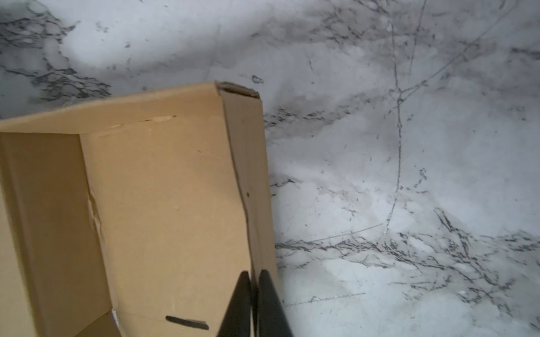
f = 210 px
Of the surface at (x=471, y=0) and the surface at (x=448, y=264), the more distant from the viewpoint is the surface at (x=448, y=264).
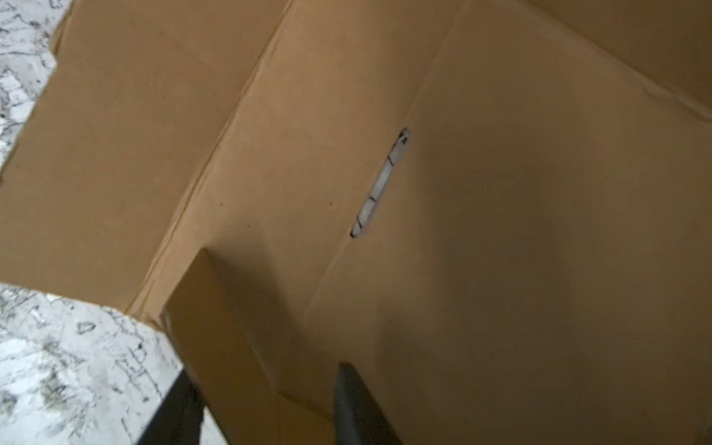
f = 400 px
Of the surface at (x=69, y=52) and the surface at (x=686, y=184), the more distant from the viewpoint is the surface at (x=686, y=184).
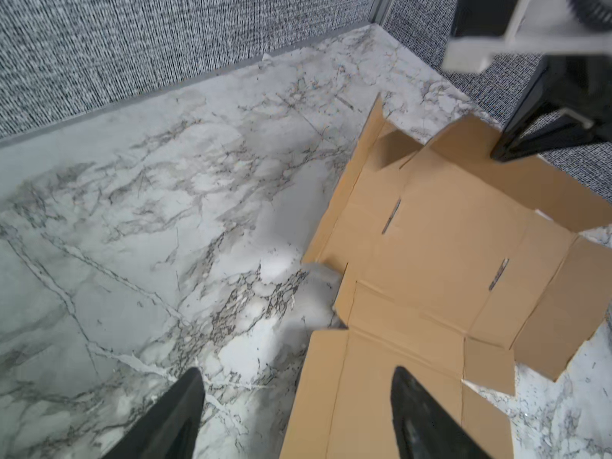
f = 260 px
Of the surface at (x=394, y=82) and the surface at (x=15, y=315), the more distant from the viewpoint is the surface at (x=394, y=82).
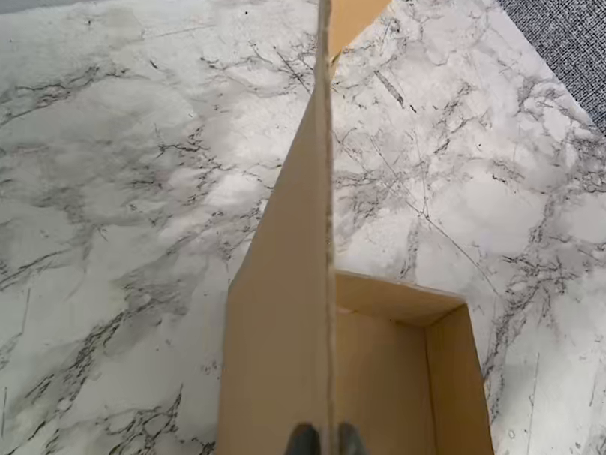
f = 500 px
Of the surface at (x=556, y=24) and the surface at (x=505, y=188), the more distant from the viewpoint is the surface at (x=556, y=24).
